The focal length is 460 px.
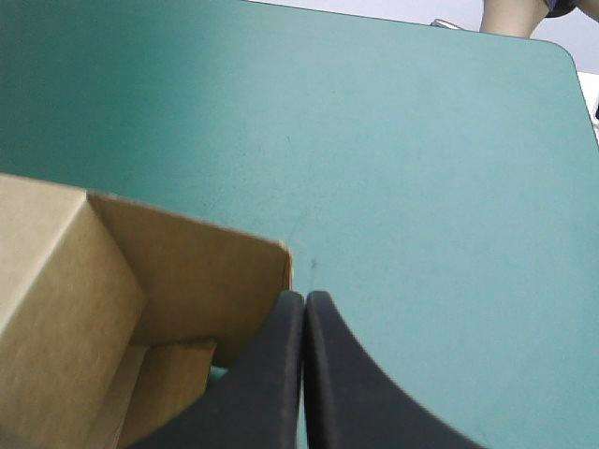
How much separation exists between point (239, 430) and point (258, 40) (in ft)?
1.821

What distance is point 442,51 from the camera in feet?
1.930

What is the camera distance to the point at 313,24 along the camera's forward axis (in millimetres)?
591

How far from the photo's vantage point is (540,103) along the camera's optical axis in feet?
1.832

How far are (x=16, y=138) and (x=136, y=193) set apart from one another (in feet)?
0.446

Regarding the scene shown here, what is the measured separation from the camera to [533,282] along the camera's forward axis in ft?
1.437

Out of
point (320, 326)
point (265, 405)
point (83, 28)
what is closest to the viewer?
point (265, 405)

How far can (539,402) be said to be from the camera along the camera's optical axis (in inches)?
15.09

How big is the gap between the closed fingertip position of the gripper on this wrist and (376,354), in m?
0.292

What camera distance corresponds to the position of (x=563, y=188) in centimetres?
49.7

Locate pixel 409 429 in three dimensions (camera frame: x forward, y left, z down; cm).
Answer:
(6.4, -1.5, 3.1)

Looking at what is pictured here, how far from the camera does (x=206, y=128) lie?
1.615 feet

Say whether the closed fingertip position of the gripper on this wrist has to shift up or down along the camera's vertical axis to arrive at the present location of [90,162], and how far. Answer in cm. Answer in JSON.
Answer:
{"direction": "up", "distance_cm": 7.2}

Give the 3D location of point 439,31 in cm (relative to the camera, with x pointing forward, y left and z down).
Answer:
(60.8, -18.4, -22.4)

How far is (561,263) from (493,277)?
0.074 meters

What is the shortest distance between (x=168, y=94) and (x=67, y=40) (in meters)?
0.141

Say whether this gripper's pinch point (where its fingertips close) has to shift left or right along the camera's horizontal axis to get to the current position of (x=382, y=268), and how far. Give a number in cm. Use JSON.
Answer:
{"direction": "right", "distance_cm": 7.7}

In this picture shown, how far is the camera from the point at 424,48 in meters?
0.588

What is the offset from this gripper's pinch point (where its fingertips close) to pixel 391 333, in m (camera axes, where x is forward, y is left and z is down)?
(0.278, -0.079, 0.081)

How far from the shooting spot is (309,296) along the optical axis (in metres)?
0.113

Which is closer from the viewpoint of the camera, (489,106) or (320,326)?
(320,326)

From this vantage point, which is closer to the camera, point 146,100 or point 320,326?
point 320,326

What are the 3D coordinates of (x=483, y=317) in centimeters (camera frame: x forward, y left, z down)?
(41.5, -16.5, 10.3)

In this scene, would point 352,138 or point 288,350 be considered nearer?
point 288,350

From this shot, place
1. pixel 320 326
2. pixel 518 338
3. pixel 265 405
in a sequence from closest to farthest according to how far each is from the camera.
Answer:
pixel 265 405, pixel 320 326, pixel 518 338

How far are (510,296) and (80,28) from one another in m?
0.549

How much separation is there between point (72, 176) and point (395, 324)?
0.332m
